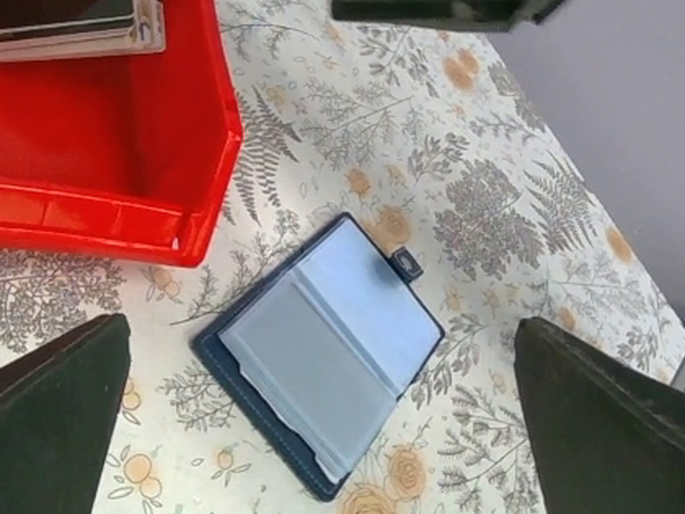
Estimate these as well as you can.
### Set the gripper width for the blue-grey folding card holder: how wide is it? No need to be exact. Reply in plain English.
I'd estimate 0.10 m.

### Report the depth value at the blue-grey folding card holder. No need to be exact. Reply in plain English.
Around 0.37 m.

